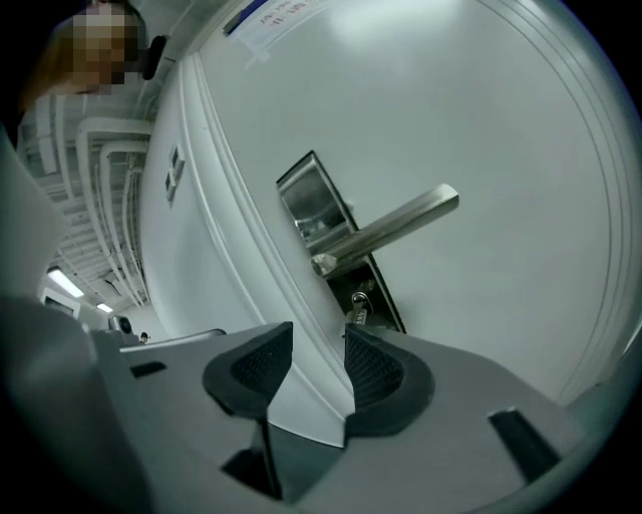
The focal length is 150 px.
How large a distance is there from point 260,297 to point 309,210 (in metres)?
0.181

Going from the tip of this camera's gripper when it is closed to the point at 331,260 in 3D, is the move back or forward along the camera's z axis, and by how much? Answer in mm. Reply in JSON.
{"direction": "forward", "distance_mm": 25}

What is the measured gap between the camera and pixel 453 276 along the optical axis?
14.1 cm

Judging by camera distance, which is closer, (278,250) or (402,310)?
(402,310)

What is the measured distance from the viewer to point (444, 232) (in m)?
0.138

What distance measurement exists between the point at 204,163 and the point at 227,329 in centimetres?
48.1

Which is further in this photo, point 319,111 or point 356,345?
point 319,111

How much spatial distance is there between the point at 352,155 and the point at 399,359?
191 millimetres

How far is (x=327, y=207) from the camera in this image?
0.178 meters

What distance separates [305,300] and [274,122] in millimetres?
288

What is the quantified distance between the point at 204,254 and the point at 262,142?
1.080 feet

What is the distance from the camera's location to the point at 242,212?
0.247 metres

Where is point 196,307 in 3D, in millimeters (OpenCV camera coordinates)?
(-537, 250, 527)

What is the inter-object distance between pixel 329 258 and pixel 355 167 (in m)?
0.113

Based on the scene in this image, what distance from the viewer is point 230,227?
25.3 centimetres

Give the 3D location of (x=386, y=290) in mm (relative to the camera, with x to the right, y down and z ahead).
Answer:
(82, 50, 176)

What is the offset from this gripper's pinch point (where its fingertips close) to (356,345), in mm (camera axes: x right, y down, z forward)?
(31, 11, -17)

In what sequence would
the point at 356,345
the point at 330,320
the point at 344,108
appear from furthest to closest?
the point at 330,320 > the point at 344,108 > the point at 356,345

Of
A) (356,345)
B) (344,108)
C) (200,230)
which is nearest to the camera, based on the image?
(356,345)

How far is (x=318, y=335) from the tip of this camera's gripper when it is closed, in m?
0.171

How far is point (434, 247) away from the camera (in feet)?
0.478

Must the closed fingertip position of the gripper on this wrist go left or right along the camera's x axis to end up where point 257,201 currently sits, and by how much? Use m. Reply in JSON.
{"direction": "left", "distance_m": 0.097}

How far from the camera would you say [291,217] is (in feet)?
0.700

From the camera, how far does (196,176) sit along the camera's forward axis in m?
0.255

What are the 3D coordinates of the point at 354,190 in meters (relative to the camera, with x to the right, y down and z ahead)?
(0.040, -0.070, 0.169)

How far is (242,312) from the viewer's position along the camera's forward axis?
33.3 cm
